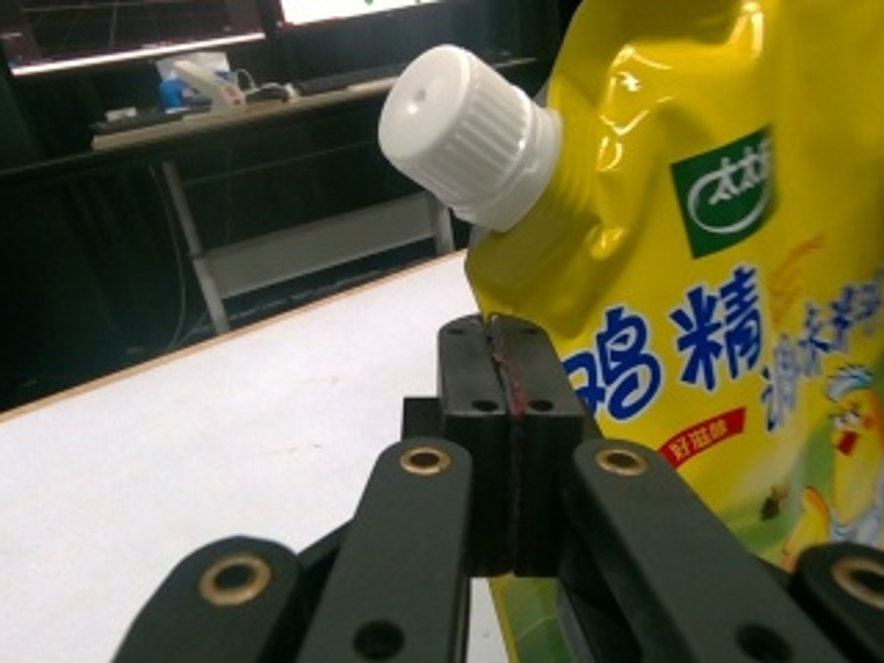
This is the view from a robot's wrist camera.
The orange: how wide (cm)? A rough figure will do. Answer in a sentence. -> There isn't an orange in this view.
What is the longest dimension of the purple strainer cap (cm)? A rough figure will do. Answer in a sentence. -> I don't see the purple strainer cap anywhere in the frame.
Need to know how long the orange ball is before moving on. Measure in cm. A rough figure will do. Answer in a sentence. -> This image doesn't seem to have an orange ball in it.
